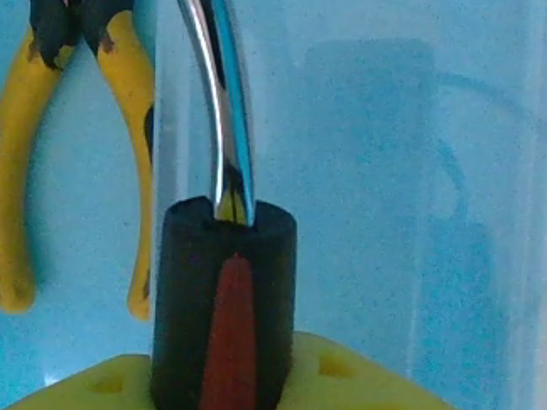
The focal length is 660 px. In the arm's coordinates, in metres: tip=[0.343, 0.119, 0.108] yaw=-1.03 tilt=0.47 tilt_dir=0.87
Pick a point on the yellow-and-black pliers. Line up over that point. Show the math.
Yellow-and-black pliers: pixel (21, 124)
Where the gripper would land: (221, 383)
Gap right in the image ≈ -0.071 m
Gap up in the image ≈ 0.038 m
Image right, in the arm's axes = (cos(yaw), sin(yaw)) = (cos(-1.03), sin(-1.03)) = (0.515, -0.857)
Image up, in the arm's axes = (-sin(yaw), cos(yaw)) = (0.857, 0.515)
Move = gap right × image right + gap up × image up = -0.071 × (0.515, -0.857) + 0.038 × (0.857, 0.515) = (-0.004, 0.080) m
Target = tip + move = (0.343, 0.119) + (-0.004, 0.080) = (0.339, 0.199) m
Length of the move = √((-0.004)² + 0.080²) = 0.080 m
Lined up already (within 0.02 m)? 0.080 ≥ 0.02, so no
